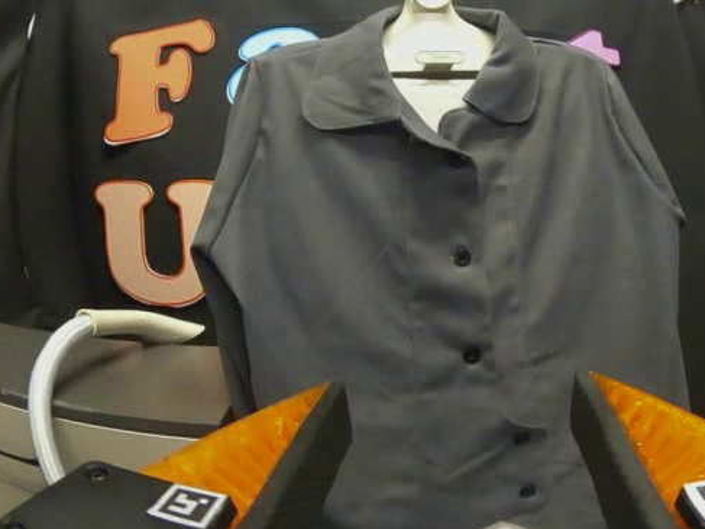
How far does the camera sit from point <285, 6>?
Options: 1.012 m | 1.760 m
1.012 m
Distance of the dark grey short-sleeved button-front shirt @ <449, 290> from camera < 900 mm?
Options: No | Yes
Yes
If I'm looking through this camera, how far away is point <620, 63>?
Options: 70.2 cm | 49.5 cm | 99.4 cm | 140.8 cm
99.4 cm
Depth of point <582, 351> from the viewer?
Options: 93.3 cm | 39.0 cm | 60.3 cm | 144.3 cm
39.0 cm
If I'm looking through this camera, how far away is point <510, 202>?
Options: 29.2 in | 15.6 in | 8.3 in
15.6 in
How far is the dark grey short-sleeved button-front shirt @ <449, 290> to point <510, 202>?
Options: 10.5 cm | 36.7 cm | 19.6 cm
10.5 cm
